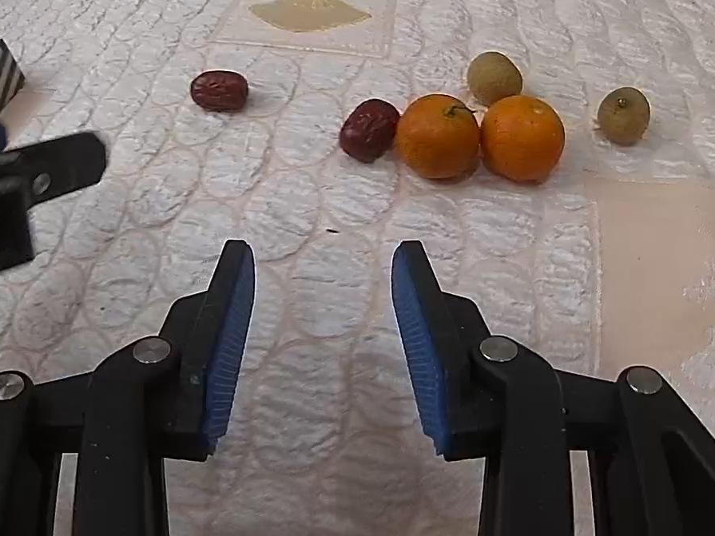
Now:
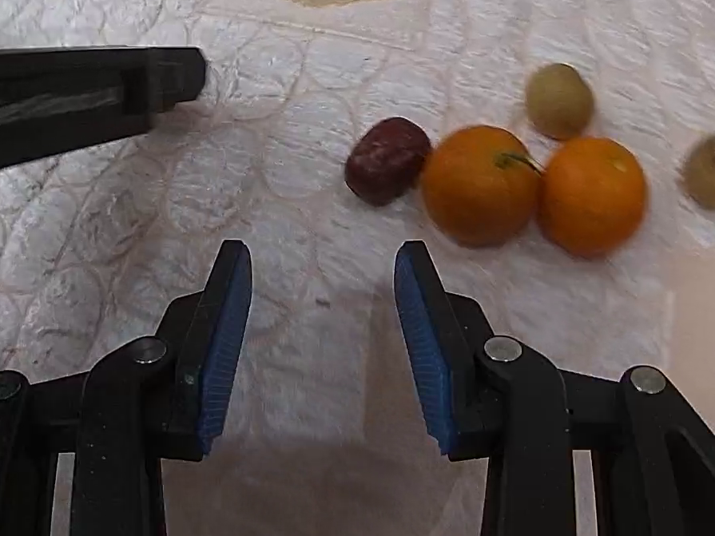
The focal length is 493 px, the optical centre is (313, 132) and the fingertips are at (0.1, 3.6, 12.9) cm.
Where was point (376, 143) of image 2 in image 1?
[360, 115]
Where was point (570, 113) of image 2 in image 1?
[501, 84]
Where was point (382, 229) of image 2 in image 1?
[370, 178]
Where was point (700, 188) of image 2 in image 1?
[612, 130]
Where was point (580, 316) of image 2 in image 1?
[523, 227]
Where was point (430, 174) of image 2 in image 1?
[400, 130]
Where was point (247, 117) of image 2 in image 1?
[260, 114]
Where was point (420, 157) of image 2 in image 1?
[393, 123]
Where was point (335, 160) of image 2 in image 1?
[330, 135]
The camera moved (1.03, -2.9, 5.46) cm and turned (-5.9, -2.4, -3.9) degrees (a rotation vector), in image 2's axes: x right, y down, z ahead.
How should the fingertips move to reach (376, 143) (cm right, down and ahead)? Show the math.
Match in image 1: (360, 115)
Lens distortion: small
Without the rotation = (360, 115) rotated by (5.9, 2.4, 3.9) degrees = (384, 68)
Shift in y = 68 − 143 = -75 px
Pixels from centre = 68 − 132 = -64 px
Depth = (focal length × move down − pixels from centre × move ahead) / shift = (493 × (-2.9) − (-64) × 5.46) / (-75) = (-1429.7 − (-349.44)) / (-75) = -1080.26 / (-75) = 14.4 cm
Right of the camera = (x − centre x) × depth / focal length = (376 − 313) × 14.4 / 493 = 1.8 cm
Down from the camera = (y − centre y) × depth / focal length = (143 − 132) × 14.4 / 493 = 0.3 cm
Offset = (right, down, depth) − fingertips = (1.8, 0.3, 14.4) − (0.1, 3.6, 12.9) = (1.7, -3.3, 1.5) cm
Between the fingers? no
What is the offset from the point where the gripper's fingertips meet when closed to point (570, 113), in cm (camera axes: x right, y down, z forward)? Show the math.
Match in image 1: (501, 84)
Lens distortion: large, but it mostly cancels out here
Without the rotation = (501, 84) rotated by (5.9, 2.4, 3.9) degrees = (533, 45)
Shift in y = 45 − 113 = -68 px
Pixels from centre = 45 − 132 = -87 px
Depth = (focal length × move down − pixels from centre × move ahead) / shift = (493 × (-2.9) − (-87) × 5.46) / (-68) = (-1429.7 − (-475.02)) / (-68) = -954.68 / (-68) = 14.0 cm
Right of the camera ≈ 8.1 cm
Down from the camera ≈ -0.6 cm
Offset = (right, down, depth) − fingertips = (8.1, -0.6, 14.0) − (0.1, 3.6, 12.9) = (8.0, -4.2, 1.1) cm
Between the fingers? no
